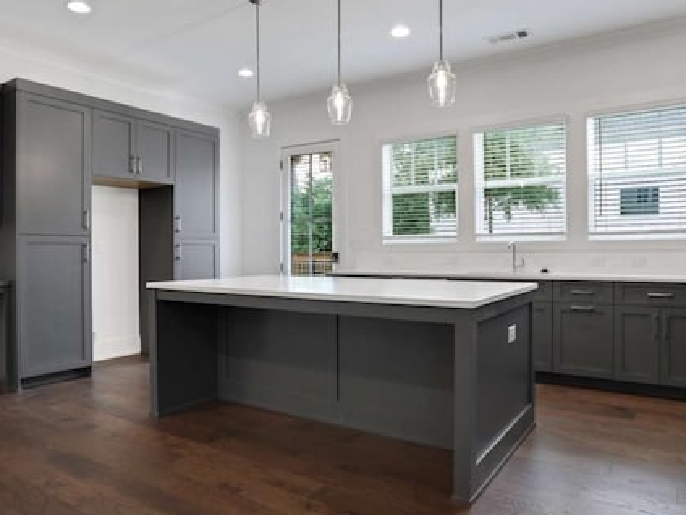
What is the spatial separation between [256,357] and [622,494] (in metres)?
2.31

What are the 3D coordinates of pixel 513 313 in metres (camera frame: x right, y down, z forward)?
(0.96, 0.31, 2.97)

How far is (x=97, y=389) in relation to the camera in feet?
14.0

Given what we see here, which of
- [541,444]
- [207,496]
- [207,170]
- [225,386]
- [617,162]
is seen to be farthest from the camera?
[207,170]

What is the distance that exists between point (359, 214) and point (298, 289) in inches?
123

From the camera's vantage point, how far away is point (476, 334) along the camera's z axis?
239 cm

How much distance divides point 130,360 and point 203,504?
11.3 ft

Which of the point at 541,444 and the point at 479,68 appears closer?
the point at 541,444

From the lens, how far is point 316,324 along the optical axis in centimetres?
337

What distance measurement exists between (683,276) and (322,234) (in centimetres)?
370

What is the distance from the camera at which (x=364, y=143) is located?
19.8ft

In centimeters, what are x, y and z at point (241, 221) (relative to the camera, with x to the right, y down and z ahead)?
(-135, -48, 703)

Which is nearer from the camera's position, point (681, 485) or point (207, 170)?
point (681, 485)

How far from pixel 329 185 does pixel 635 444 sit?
4.24 m

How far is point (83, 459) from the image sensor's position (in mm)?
2810

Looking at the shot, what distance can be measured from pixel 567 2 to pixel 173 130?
3.77 metres

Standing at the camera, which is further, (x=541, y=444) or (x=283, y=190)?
(x=283, y=190)

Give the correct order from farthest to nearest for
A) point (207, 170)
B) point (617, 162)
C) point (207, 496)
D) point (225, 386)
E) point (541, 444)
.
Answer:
1. point (207, 170)
2. point (617, 162)
3. point (225, 386)
4. point (541, 444)
5. point (207, 496)

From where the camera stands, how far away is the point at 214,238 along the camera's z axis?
5885mm

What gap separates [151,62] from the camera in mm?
5237

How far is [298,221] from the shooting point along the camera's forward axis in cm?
659

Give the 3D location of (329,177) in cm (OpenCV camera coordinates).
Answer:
(-16, -96, 633)

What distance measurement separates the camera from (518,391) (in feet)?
10.1
